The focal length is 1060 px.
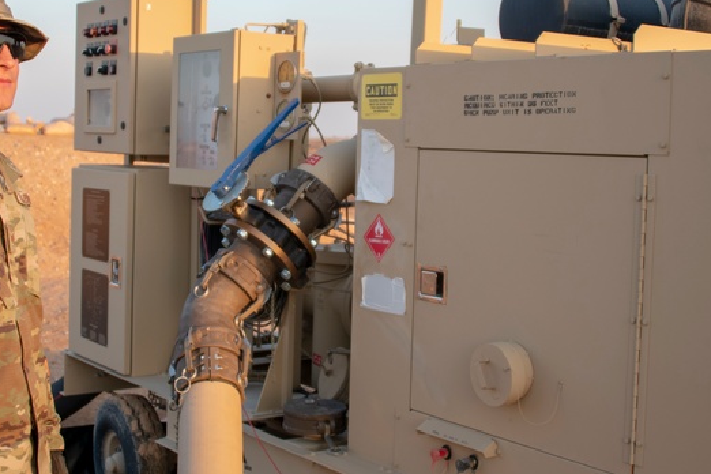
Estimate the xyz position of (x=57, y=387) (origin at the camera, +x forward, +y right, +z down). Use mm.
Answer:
(6627, -1873, 945)

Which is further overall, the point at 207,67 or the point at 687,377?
the point at 207,67

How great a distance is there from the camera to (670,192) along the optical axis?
321cm

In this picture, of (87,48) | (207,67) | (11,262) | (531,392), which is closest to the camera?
(11,262)

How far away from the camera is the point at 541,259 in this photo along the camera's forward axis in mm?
3575

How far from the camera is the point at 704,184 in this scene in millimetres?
3135

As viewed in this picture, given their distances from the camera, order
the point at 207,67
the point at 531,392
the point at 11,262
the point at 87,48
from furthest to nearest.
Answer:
the point at 87,48 > the point at 207,67 > the point at 531,392 > the point at 11,262

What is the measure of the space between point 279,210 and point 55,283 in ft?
32.8

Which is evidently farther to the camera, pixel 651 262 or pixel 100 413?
pixel 100 413

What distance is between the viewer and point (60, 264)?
582 inches

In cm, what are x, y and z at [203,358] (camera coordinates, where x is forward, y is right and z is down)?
(417, -60, 48)

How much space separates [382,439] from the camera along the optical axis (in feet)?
13.9

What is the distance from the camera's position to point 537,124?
11.8 feet

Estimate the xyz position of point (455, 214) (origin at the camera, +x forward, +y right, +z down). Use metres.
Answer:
(3.87, 0.36, -0.08)

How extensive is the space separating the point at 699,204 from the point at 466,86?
1020 mm

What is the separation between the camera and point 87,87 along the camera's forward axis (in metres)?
6.39

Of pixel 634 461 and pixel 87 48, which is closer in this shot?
pixel 634 461

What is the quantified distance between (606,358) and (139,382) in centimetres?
316

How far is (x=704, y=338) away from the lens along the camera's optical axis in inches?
124

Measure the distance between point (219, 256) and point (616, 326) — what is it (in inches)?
72.7

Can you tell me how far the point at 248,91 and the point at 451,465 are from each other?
2.16 meters

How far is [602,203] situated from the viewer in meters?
3.39

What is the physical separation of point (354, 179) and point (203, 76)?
46.9 inches
